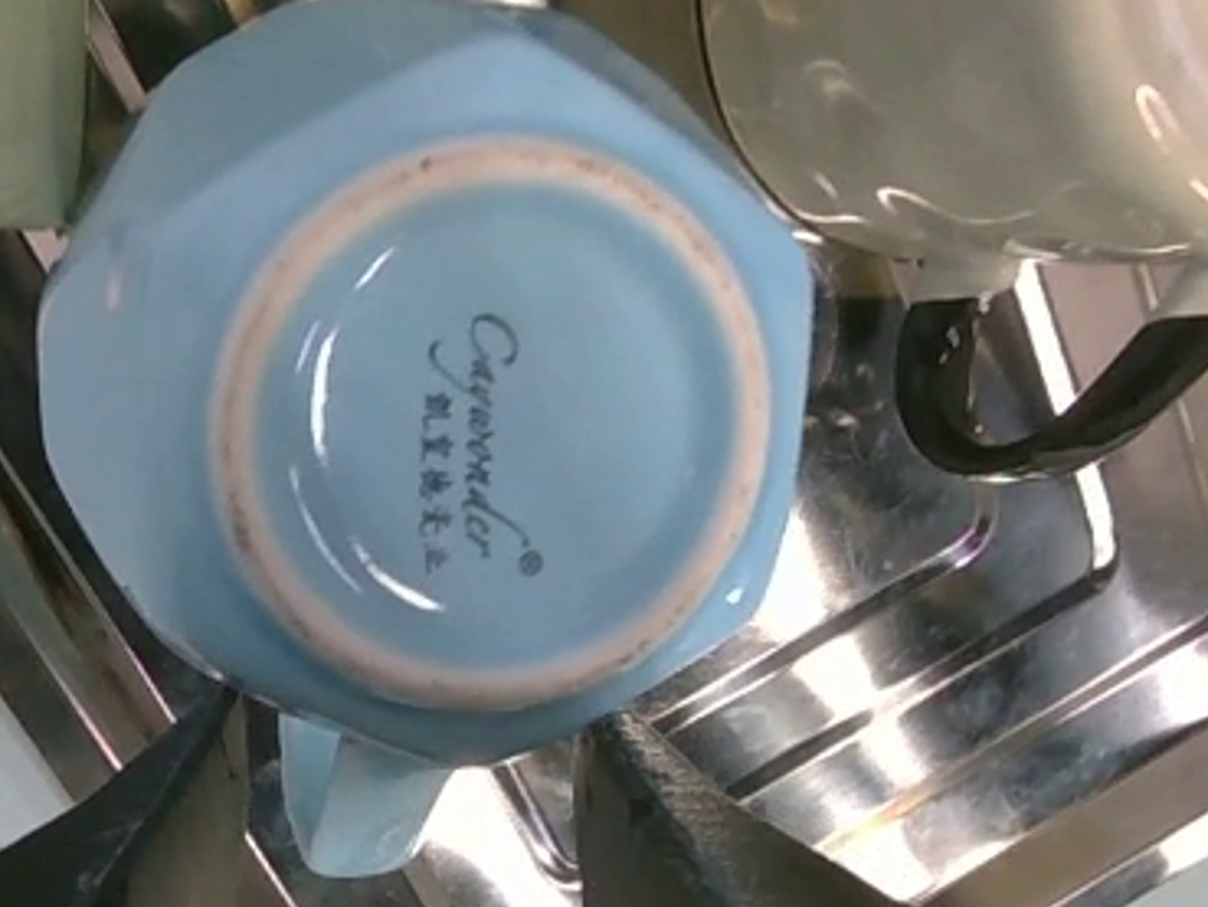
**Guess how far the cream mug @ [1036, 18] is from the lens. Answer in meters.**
0.139

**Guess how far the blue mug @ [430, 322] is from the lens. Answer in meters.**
0.103

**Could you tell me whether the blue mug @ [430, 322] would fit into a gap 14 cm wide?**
Yes.

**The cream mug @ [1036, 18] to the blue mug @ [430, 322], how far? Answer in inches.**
3.4

